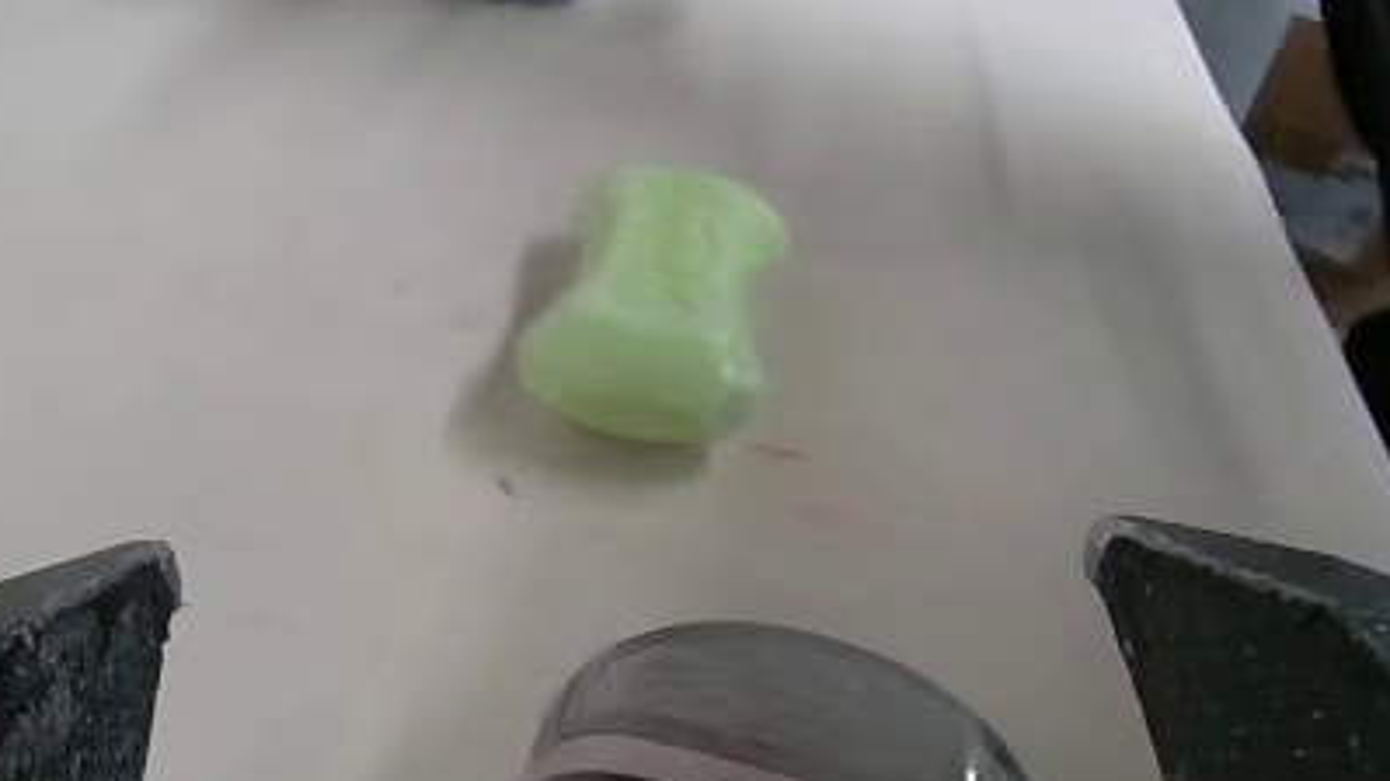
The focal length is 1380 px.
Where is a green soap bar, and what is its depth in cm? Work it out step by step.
Location: (639, 353)
Endpoints: (581, 265), (754, 349)
Span in the image = √((754 - 581)² + (349 - 265)²) = 192 px
Real span ≈ 3.8 cm
Depth = focal length × real span / span in the image = 1380 × 3.8 / 192 = 27.3 cm
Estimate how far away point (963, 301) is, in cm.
32.2
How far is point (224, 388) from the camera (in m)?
0.276
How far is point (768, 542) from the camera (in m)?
0.251
